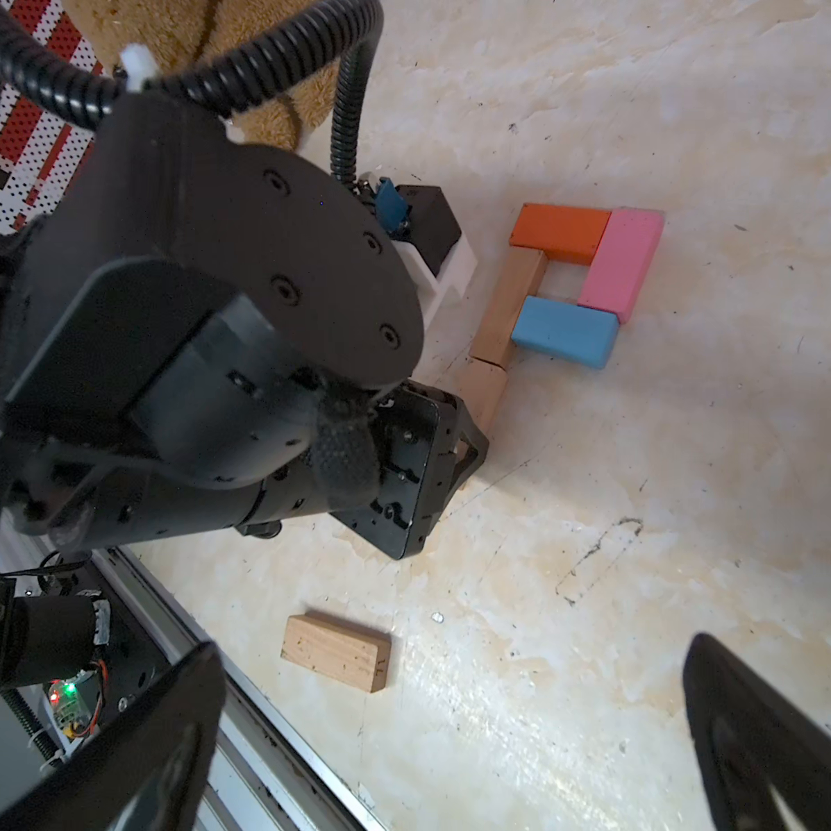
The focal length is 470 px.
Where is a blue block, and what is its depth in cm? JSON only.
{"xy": [571, 332], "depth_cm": 27.5}
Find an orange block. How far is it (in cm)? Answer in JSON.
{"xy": [561, 230], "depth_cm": 29.6}
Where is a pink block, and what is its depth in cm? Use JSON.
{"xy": [631, 236], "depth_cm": 27.3}
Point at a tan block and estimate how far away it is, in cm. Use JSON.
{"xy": [525, 262], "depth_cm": 30.5}
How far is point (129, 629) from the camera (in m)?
0.388
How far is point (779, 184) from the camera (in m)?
0.256
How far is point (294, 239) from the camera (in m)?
0.097
